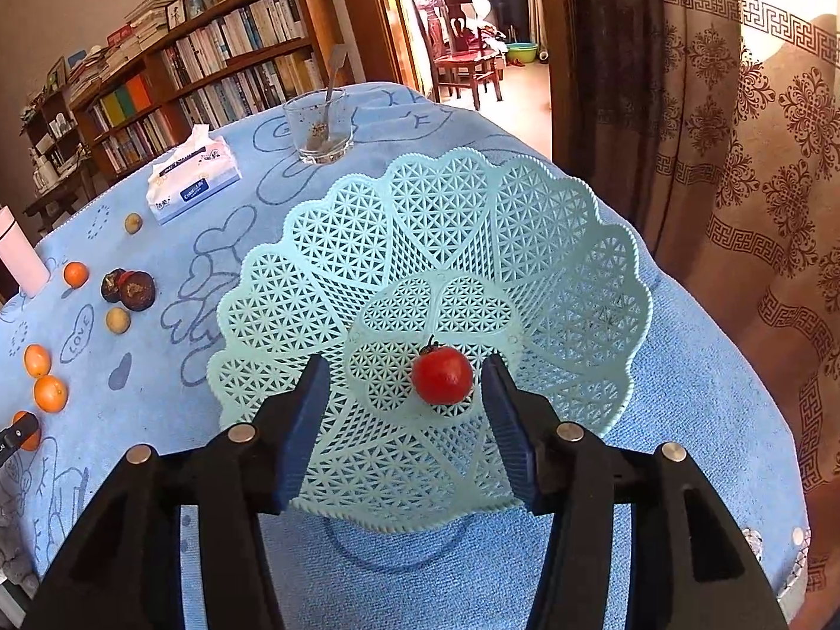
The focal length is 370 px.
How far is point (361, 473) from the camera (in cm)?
13.9
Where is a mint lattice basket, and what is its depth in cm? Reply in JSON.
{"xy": [555, 240], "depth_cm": 19.2}
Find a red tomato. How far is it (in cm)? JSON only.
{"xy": [442, 376], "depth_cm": 15.6}
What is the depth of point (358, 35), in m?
1.190
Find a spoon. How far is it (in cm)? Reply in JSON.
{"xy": [321, 130], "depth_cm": 37.1}
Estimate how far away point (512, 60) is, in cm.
340.9
